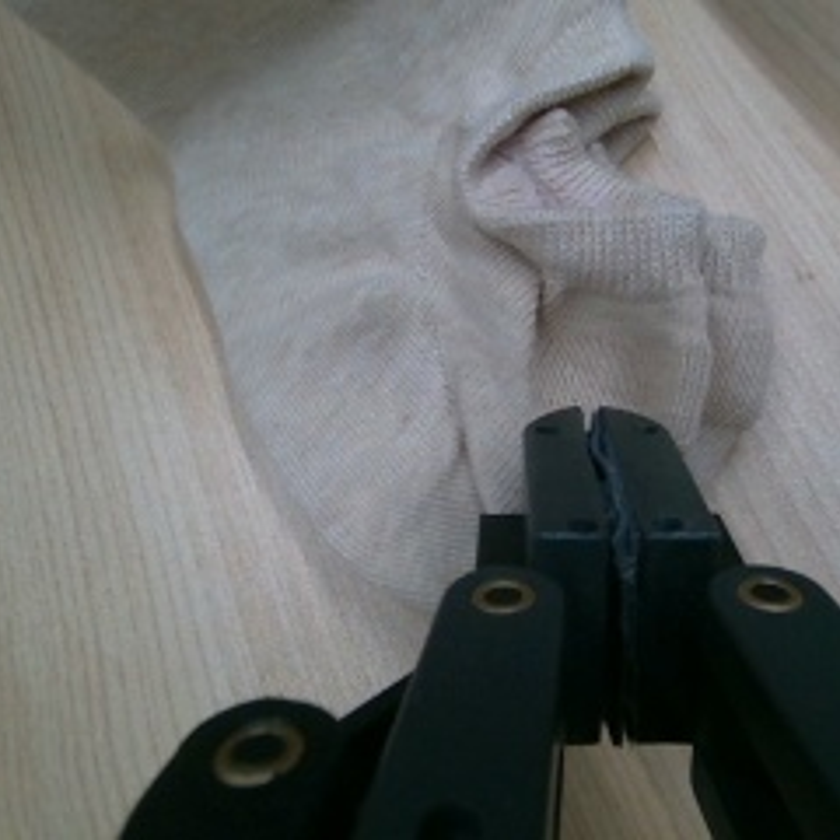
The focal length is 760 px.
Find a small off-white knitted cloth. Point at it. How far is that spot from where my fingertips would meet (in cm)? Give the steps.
Where the fingertips would meet: pixel (583, 464), depth ≈ 11.2 cm
Small off-white knitted cloth: pixel (460, 285), depth ≈ 11.5 cm
Ahead = object depth - fingertip depth = 11.5 - 11.2 = 0.3 cm
Right of the fingertips ≈ -1.8 cm
Down from the fingertips ≈ -2.7 cm
Straight-line distance = √(ahead² + right² + down²) = √(0.3² + (-1.8)² + (-2.7)²) = 3.3 cm
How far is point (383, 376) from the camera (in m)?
0.11
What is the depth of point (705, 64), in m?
0.14
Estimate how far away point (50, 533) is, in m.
0.12
